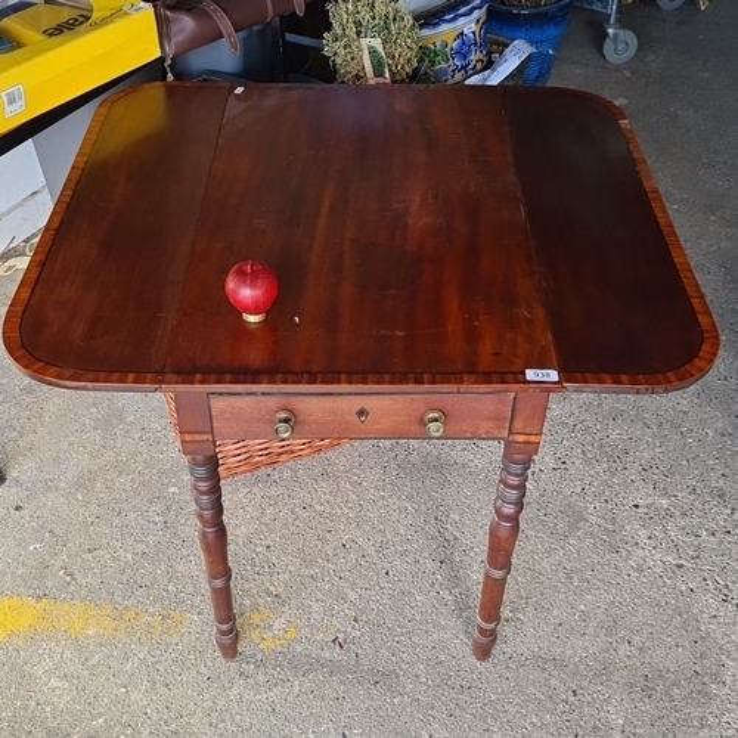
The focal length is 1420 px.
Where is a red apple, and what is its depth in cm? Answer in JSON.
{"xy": [251, 290], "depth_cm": 200.4}
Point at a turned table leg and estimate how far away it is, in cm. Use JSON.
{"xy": [501, 545], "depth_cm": 224.6}
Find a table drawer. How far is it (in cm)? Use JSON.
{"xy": [363, 416], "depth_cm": 208.1}
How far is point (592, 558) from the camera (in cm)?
269.0
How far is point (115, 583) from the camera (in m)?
2.63
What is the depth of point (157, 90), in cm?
258.2
